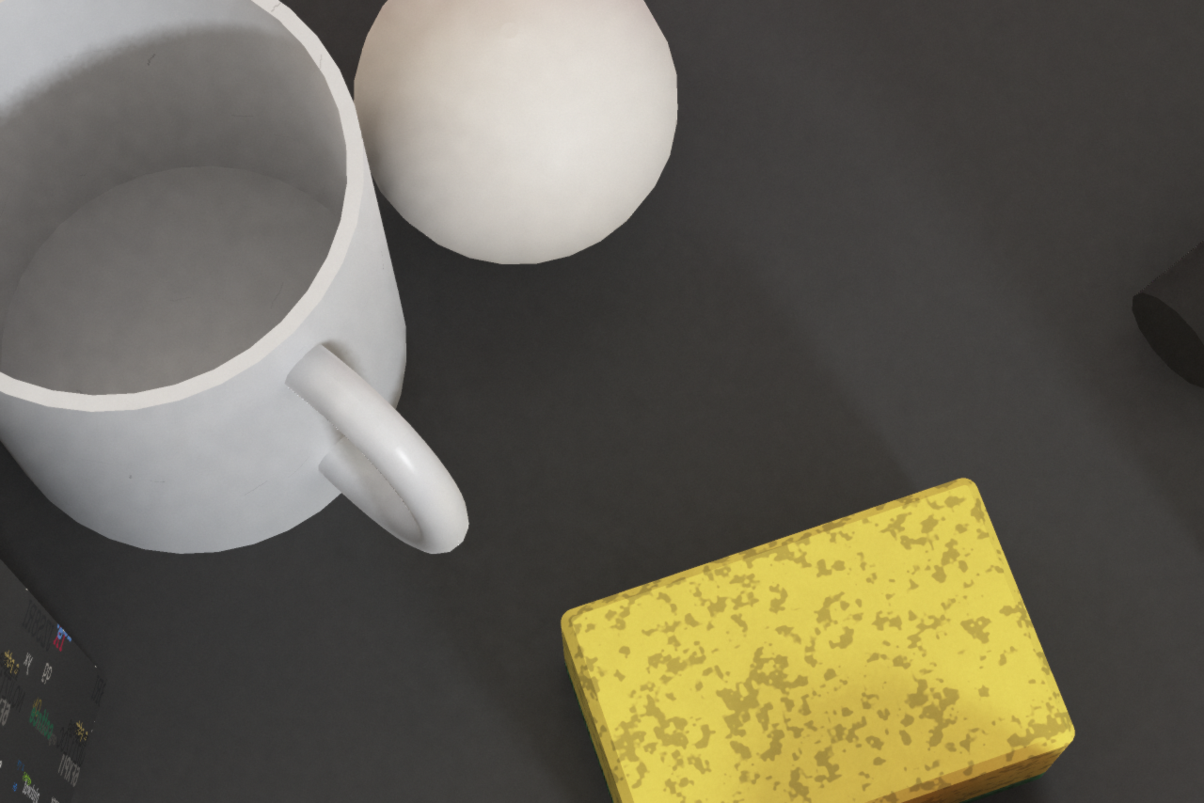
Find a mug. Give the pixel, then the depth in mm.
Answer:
(189, 264), 569 mm

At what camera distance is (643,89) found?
20.77 inches

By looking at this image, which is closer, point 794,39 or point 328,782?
point 328,782

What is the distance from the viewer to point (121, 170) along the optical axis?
1.868 feet

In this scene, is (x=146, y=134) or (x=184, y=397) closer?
(x=184, y=397)

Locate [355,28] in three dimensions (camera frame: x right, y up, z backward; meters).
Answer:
(-0.055, 0.083, -0.591)

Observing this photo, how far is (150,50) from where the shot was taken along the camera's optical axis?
0.521 m

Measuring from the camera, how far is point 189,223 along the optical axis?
0.572 m

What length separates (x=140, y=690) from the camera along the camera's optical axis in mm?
545

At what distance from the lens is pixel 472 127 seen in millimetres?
517

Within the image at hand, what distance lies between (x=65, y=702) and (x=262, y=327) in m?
0.095

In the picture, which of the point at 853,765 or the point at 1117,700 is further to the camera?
the point at 1117,700

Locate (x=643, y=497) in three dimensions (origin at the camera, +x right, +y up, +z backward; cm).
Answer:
(0.9, -2.0, -55.7)

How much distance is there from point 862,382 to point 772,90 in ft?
0.229

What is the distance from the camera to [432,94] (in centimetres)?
51.9

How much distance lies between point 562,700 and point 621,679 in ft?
0.139

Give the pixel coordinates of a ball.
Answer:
[515,119]

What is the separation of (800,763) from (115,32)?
19.1 centimetres

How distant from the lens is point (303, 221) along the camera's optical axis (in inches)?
22.53
